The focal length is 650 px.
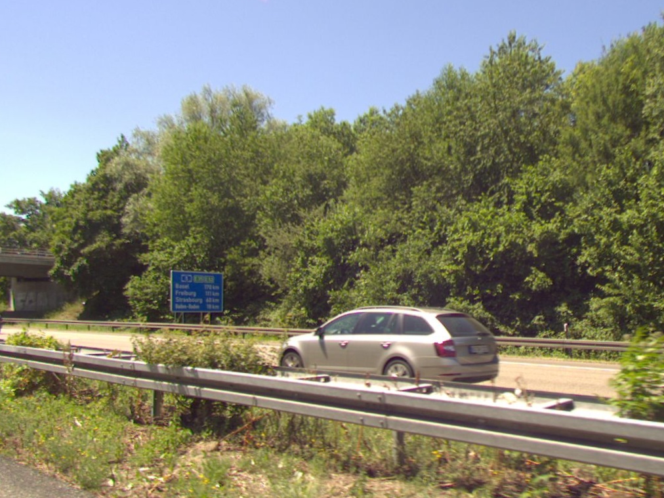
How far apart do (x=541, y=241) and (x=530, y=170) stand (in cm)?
430

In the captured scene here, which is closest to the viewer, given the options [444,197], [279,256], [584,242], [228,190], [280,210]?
[584,242]

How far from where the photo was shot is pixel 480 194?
106 ft

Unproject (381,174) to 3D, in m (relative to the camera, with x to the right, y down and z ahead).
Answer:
(3.05, -4.35, 39.49)

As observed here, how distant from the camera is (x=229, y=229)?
2095 inches

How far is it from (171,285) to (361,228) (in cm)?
1417

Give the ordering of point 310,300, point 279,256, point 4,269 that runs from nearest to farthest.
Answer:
point 310,300 → point 279,256 → point 4,269

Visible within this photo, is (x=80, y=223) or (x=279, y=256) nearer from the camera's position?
(x=279, y=256)

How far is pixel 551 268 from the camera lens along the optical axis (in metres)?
28.2

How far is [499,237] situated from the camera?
29535 millimetres

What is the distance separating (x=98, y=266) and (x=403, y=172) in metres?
37.3

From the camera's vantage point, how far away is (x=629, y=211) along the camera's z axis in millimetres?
26147

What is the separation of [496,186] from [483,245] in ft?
19.5

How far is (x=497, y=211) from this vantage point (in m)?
32.7

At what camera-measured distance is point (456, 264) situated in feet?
106

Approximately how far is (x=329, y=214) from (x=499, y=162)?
1403cm

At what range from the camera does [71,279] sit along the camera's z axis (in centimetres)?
6512

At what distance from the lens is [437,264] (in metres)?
32.7

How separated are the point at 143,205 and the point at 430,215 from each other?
123 ft

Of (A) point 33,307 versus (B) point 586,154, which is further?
(A) point 33,307

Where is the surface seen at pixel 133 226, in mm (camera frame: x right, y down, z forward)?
(-18322, -1976, 63527)

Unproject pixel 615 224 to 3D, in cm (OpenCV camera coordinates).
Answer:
(1154, -98, 2579)
